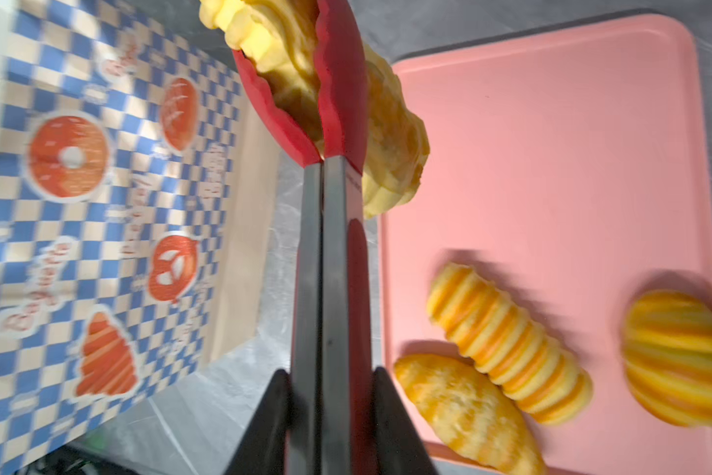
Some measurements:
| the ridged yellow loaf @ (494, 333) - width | 6.1 cm. |
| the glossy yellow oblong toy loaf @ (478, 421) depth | 28.1 cm. |
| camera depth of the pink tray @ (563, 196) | 30.7 cm. |
